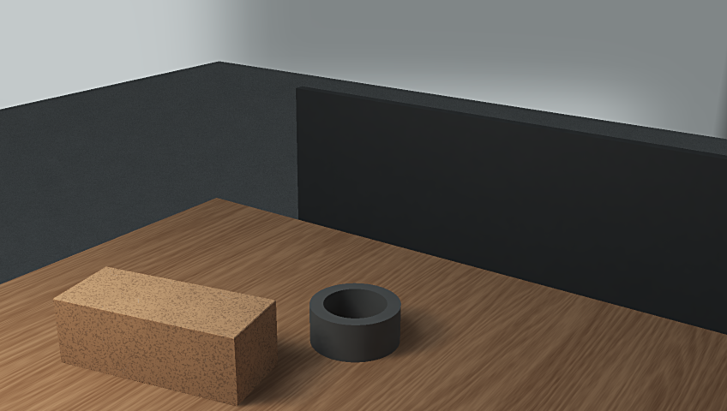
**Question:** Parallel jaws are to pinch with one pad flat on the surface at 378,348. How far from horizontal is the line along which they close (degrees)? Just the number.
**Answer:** 0

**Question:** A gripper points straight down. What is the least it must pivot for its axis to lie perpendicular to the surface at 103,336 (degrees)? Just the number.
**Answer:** 90

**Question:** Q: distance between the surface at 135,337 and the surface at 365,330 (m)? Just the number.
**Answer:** 0.250

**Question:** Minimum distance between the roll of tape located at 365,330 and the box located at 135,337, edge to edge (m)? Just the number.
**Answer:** 0.051

